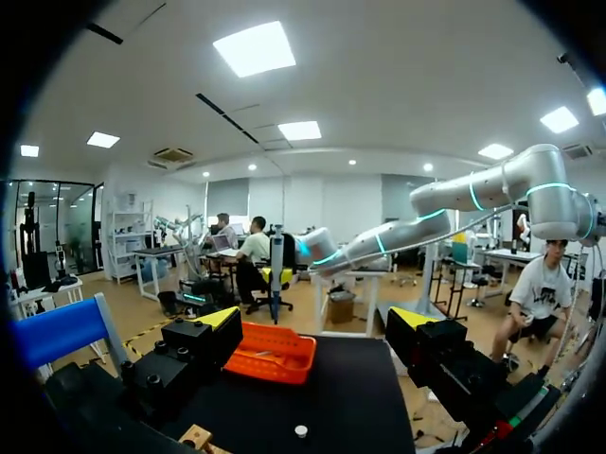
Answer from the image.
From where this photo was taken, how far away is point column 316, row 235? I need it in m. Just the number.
0.66
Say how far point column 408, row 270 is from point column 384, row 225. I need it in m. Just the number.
4.48
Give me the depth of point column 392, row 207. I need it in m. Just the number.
5.10
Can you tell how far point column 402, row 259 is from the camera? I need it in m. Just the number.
3.62
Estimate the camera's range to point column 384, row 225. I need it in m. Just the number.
0.62
